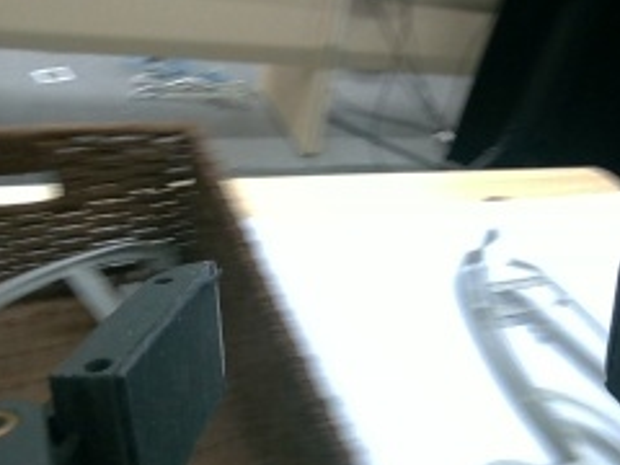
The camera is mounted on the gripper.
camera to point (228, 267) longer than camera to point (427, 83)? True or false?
false
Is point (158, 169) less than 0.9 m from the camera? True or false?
true
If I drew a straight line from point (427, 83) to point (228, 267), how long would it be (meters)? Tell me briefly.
About 1.85 m, straight-line.
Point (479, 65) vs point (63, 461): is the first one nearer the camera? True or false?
false
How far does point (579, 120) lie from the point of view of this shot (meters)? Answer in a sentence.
That's 1.46 m.
